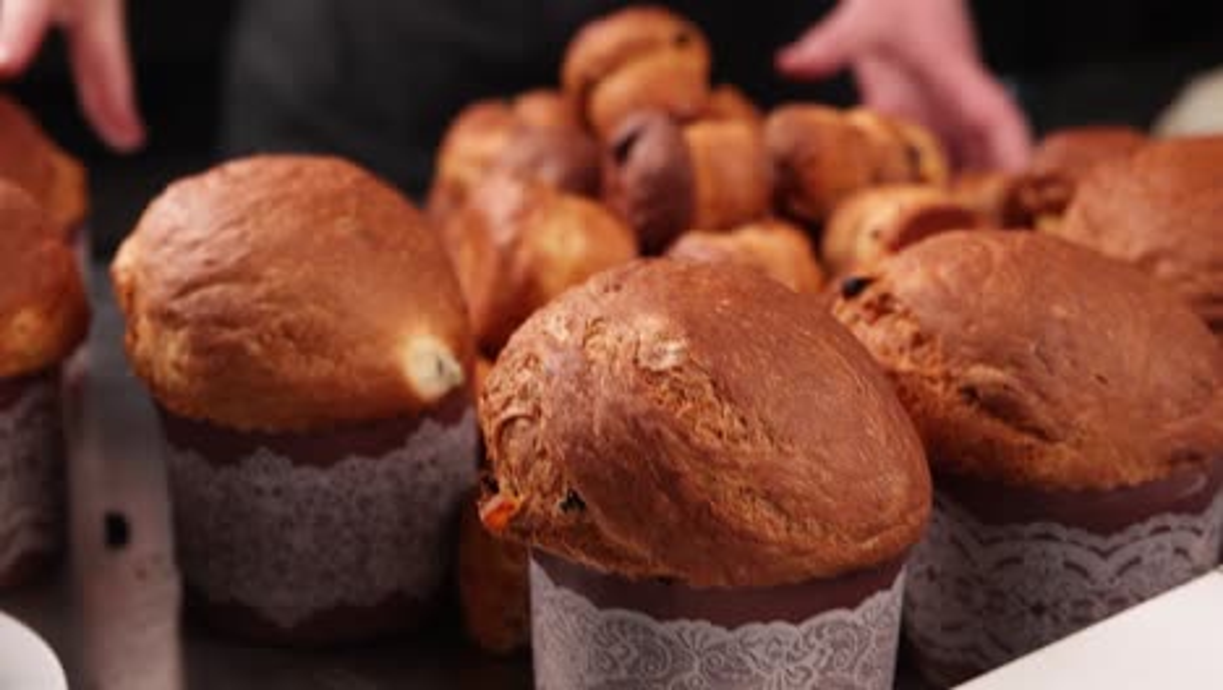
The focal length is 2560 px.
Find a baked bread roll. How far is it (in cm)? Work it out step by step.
Position in the image: (301, 395)
Edge pixels: (260, 160), (348, 641)
Size in the image = √((348 − 260)² + (641 − 160)²) = 489 px
Physical size ≈ 14.2 cm
Distance = focal length × physical size ÷ size in the image = 2560 × 14.2 ÷ 489 = 74.3 cm
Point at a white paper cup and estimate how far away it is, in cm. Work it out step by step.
Position in the image: (317, 524)
Edge pixels: (176, 542), (458, 505)
Size in the image = √((458 − 176)² + (542 − 505)²) = 284 px
Physical size ≈ 8.4 cm
Distance = focal length × physical size ÷ size in the image = 2560 × 8.4 ÷ 284 = 75.7 cm
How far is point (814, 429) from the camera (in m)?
0.641
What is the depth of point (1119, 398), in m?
0.696
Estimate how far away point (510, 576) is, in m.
0.744
